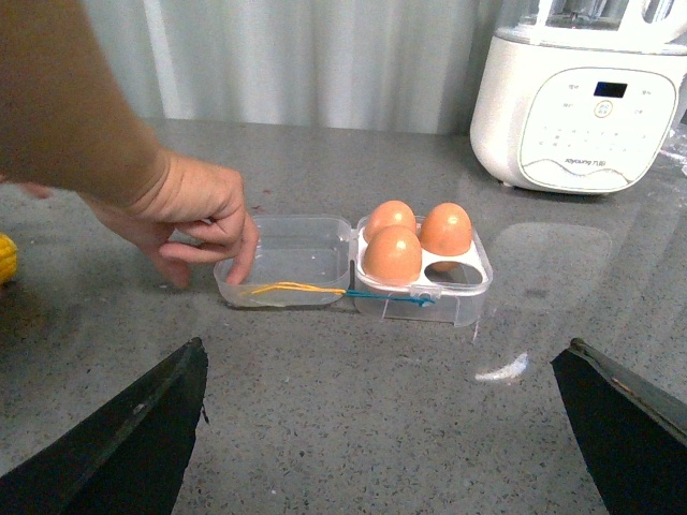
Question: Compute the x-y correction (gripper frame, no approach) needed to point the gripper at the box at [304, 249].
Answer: 4.4 centimetres to the left / 11.9 centimetres down

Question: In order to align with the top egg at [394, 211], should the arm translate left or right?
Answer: Right

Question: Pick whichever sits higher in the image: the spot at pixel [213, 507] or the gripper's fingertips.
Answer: The gripper's fingertips

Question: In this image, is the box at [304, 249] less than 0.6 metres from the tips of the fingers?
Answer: Yep

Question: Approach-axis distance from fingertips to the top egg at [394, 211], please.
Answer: ~23.8 centimetres

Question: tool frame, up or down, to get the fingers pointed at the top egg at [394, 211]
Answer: Down

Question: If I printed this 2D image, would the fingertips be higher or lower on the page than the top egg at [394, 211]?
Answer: Lower

